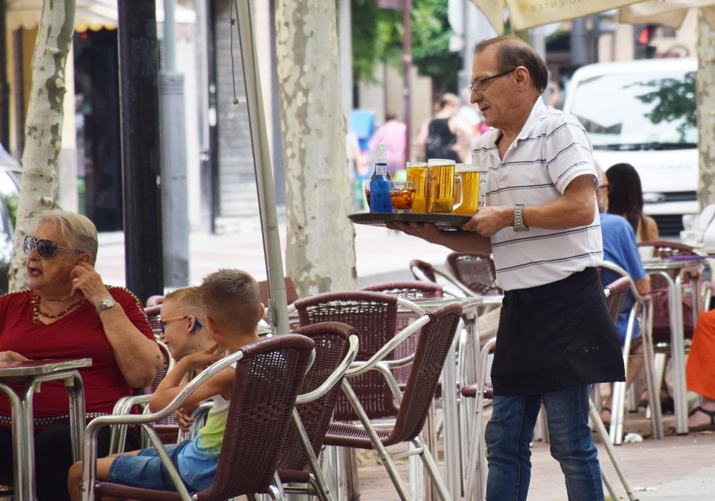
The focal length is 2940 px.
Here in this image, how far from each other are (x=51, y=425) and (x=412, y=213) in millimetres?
1728

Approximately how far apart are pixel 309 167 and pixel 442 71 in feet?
208

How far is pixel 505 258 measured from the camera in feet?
30.0

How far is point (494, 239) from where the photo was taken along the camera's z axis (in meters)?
9.23

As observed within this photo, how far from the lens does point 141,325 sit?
403 inches

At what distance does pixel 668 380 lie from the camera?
19.2m

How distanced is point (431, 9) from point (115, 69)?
21.8 meters

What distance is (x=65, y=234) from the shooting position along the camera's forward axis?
10214 mm

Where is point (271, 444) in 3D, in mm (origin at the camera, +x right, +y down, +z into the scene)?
(-246, 554, 8407)

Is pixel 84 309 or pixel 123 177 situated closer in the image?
pixel 84 309

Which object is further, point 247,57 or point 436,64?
point 436,64

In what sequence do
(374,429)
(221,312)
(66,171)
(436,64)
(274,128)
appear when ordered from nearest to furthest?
(221,312) → (374,429) → (66,171) → (274,128) → (436,64)

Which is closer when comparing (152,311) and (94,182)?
(152,311)

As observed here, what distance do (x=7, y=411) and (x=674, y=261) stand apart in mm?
7216

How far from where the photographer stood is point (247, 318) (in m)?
8.83

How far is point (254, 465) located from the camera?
841cm

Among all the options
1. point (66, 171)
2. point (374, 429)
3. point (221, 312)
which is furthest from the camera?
point (66, 171)

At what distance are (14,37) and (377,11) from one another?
70.7ft

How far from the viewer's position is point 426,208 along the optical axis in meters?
8.94

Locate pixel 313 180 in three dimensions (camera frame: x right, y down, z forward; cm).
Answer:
(-25, -39, 1639)

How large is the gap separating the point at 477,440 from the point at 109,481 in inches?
157

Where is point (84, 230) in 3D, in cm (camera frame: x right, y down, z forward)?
(-96, -7, 1032)

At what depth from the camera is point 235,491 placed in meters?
8.41
